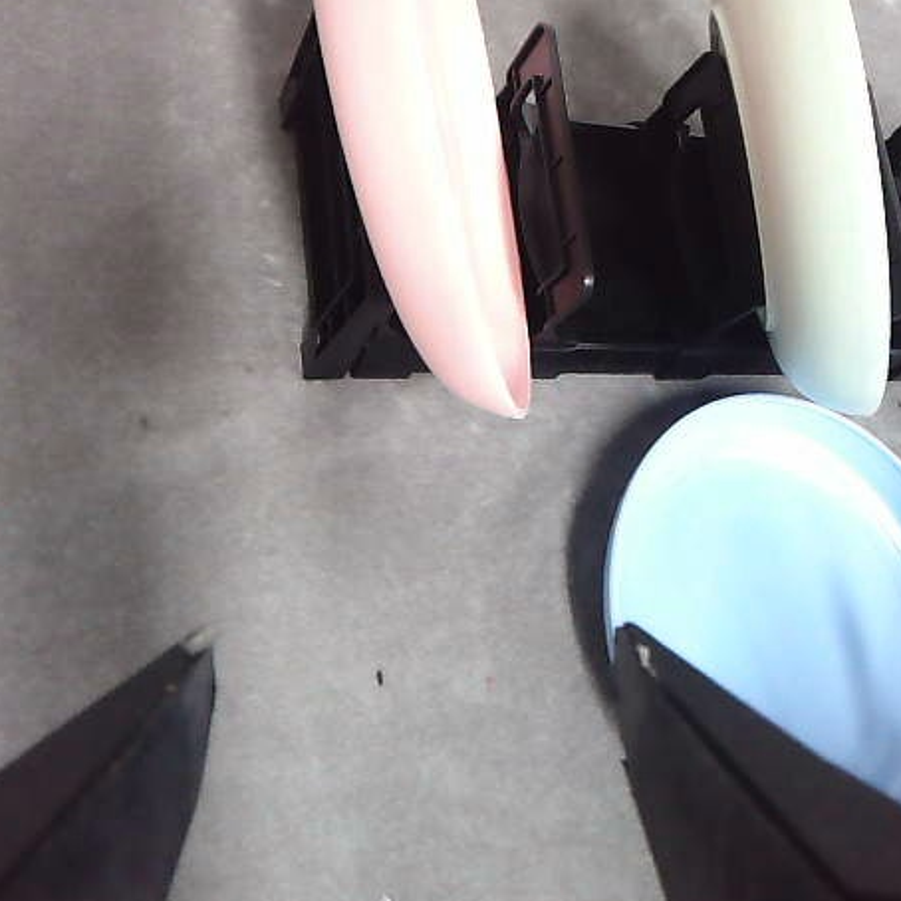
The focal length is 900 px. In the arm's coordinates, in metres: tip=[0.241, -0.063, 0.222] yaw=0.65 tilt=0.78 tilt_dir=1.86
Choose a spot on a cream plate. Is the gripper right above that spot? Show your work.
Cream plate: pixel (806, 183)
Spot straight below the gripper: (221, 731)
Gap right in the image ≈ 0.145 m
Gap up in the image ≈ 0.153 m
Image right, in the arm's axes = (cos(yaw), sin(yaw)) = (cos(0.65), sin(0.65)) = (0.796, 0.605)
Image up, in the arm's axes = (-sin(yaw), cos(yaw)) = (-0.605, 0.796)
Move = gap right * image right + gap up * image up = 0.145 * (0.796, 0.605) + 0.153 * (-0.605, 0.796) = (0.023, 0.210) m
Target = tip + move = (0.241, -0.063) + (0.023, 0.210) = (0.264, 0.147) m
Length of the move = sqrt(0.023^2 + 0.210^2) = 0.211 m
Lined up (within 0.02 m)? 0.211 >= 0.02, so no
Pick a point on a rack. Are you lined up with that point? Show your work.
Rack: pixel (640, 219)
Spot straight below the gripper: (221, 731)
Gap right in the image ≈ 0.167 m
Gap up in the image ≈ 0.221 m
Image right, in the arm's axes = (cos(yaw), sin(yaw)) = (cos(0.65), sin(0.65)) = (0.796, 0.605)
Image up, in the arm's axes = (-sin(yaw), cos(yaw)) = (-0.605, 0.796)
Move = gap right * image right + gap up * image up = 0.167 * (0.796, 0.605) + 0.221 * (-0.605, 0.796) = (-0.001, 0.277) m
Target = tip + move = (0.241, -0.063) + (-0.001, 0.277) = (0.240, 0.214) m
Length of the move = sqrt((-0.001)^2 + 0.277^2) = 0.277 m
Lined up (within 0.02 m)? 0.277 >= 0.02, so no
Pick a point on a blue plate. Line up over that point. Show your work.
Blue plate: pixel (798, 598)
Spot straight below the gripper: (221, 731)
Gap right in the image ≈ 0.245 m
Gap up in the image ≈ 0.058 m
Image right, in the arm's axes = (cos(yaw), sin(yaw)) = (cos(0.65), sin(0.65)) = (0.796, 0.605)
Image up, in the arm's axes = (-sin(yaw), cos(yaw)) = (-0.605, 0.796)
Move = gap right * image right + gap up * image up = 0.245 * (0.796, 0.605) + 0.058 * (-0.605, 0.796) = (0.160, 0.194) m
Target = tip + move = (0.241, -0.063) + (0.160, 0.194) = (0.401, 0.131) m
Length of the move = sqrt(0.160^2 + 0.194^2) = 0.251 m
Lined up to begin with (within 0.02 m)? 0.251 >= 0.02, so no
